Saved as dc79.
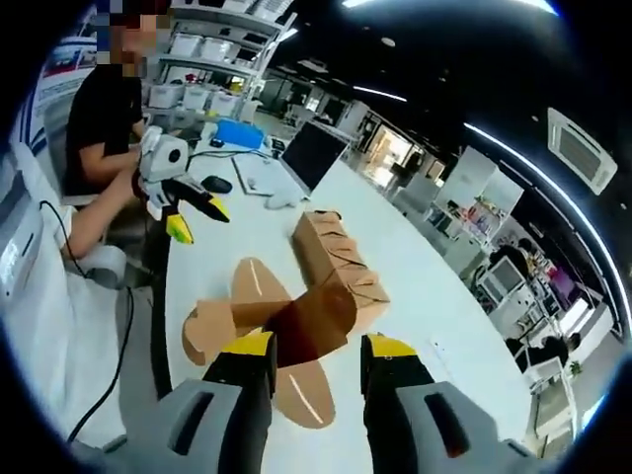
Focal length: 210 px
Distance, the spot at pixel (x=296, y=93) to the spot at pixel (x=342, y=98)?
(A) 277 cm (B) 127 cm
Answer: B
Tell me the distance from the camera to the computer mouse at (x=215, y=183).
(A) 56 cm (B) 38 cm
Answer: A
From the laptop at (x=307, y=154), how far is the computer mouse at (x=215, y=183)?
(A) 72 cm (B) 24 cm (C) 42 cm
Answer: C
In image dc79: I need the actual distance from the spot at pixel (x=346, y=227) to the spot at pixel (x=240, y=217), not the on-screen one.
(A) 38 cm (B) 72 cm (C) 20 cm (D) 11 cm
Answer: A
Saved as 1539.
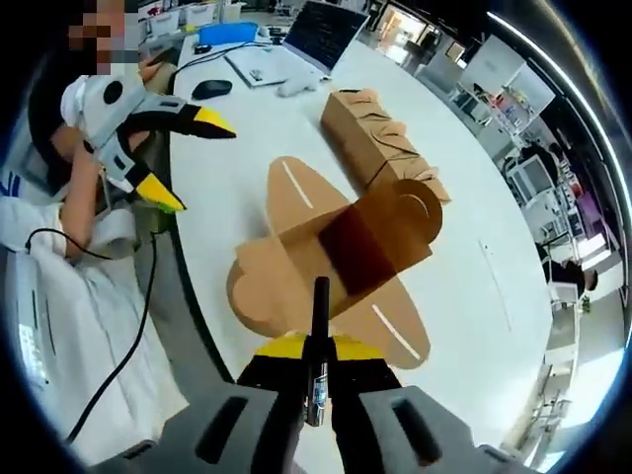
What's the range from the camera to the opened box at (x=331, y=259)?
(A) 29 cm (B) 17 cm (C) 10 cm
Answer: A
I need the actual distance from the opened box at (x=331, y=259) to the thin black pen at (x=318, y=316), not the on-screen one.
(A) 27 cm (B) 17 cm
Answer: B
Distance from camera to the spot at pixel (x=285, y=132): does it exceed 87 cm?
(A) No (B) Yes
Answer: A
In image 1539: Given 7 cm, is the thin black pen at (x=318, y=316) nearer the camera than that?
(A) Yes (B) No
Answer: B
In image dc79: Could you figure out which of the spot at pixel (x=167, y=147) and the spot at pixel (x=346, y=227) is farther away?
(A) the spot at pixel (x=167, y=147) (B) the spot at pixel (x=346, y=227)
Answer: B
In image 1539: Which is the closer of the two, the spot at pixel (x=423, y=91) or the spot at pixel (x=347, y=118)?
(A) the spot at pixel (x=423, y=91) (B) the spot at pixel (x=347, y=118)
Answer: B
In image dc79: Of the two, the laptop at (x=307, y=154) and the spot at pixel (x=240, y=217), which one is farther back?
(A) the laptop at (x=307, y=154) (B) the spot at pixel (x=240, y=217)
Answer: A
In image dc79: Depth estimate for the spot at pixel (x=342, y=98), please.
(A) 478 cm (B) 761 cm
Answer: A
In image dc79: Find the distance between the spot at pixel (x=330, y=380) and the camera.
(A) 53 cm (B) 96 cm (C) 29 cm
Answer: C
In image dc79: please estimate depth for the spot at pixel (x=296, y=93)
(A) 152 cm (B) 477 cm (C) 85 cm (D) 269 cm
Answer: B
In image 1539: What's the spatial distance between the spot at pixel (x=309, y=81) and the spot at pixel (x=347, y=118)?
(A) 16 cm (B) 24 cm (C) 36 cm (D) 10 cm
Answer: B
